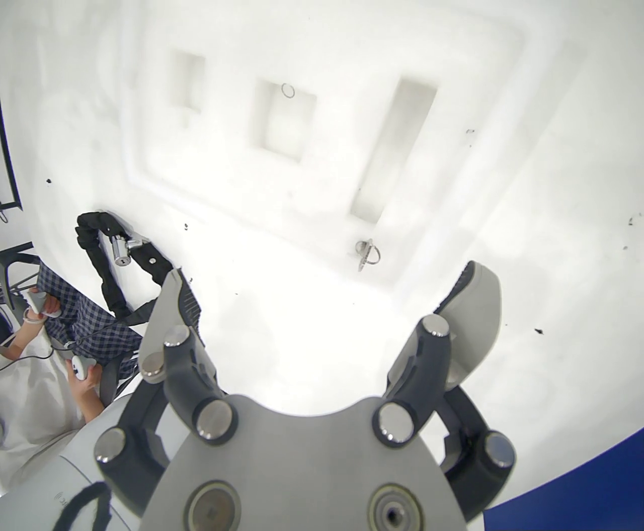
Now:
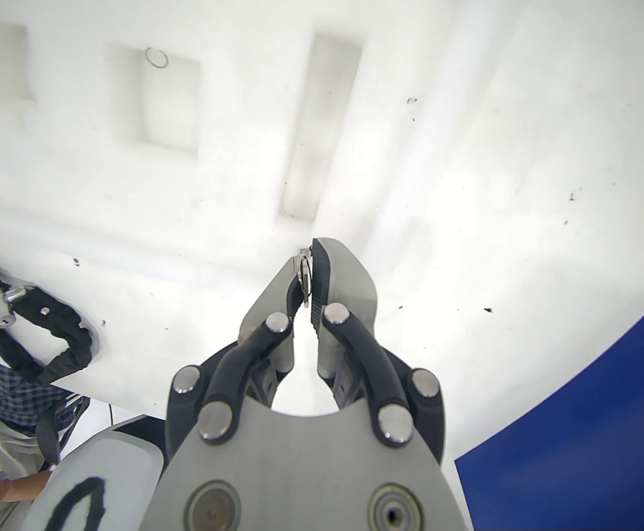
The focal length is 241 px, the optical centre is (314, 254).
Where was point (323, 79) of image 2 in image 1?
[402, 112]
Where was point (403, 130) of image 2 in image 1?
[462, 155]
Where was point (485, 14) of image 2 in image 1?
[540, 69]
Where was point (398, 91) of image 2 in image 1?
[460, 124]
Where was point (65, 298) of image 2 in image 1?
[168, 254]
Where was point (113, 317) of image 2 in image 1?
[199, 275]
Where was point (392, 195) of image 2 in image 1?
[447, 206]
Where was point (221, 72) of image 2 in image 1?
[329, 103]
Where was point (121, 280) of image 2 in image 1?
[217, 249]
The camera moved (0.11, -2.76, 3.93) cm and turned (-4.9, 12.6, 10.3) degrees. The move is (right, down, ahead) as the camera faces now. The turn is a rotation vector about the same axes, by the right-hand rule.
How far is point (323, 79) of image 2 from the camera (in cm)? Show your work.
Same point in image 1: (402, 112)
Lens distortion: small
Without the rotation = (402, 112) rotated by (4.9, -12.6, -10.3) degrees = (321, 81)
Parallax in x = 321 - 323 = -2 px, too small to triangulate
Depth: about 11.8 cm
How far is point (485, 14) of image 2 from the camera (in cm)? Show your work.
Same point in image 1: (540, 69)
Lens distortion: too large to triangulate
Depth: about 10.2 cm
